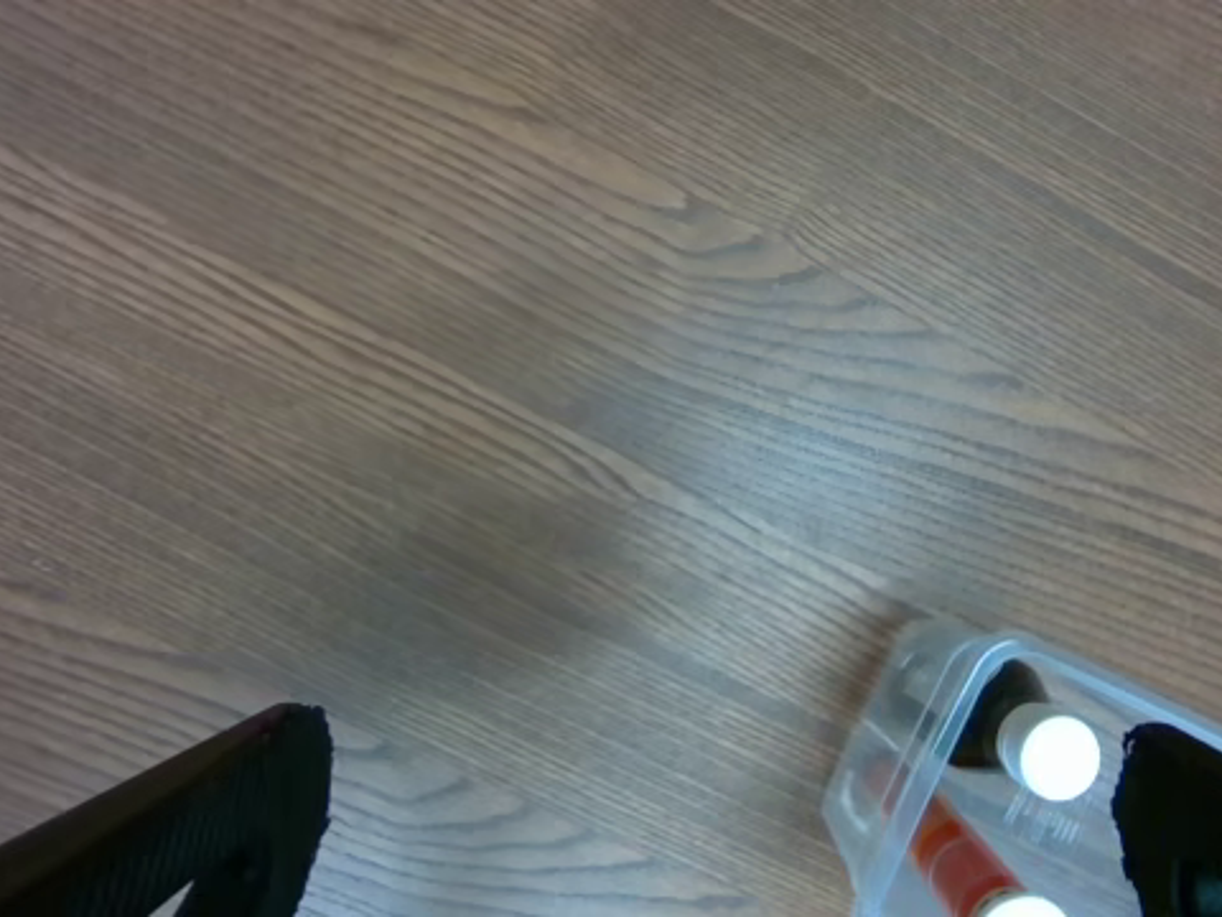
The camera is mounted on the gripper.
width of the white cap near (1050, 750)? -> 3.5 cm.
